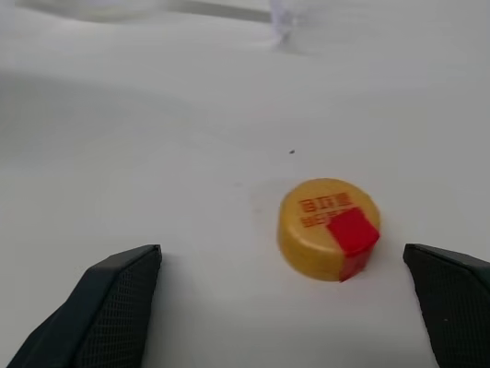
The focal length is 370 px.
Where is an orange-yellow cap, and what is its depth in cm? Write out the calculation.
Location: (329, 219)
Opposite edges: (324, 280), (333, 179)
Size in pixels = √((333 − 324)² + (280 − 179)²) = 101 px
Real size ≈ 2.9 cm
Distance from the camera = focal length × real size ÷ size in pixels = 370 × 2.9 ÷ 101 = 10.6 cm
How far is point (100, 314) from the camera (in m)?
0.065
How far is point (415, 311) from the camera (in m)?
0.100
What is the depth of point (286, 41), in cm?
18.3
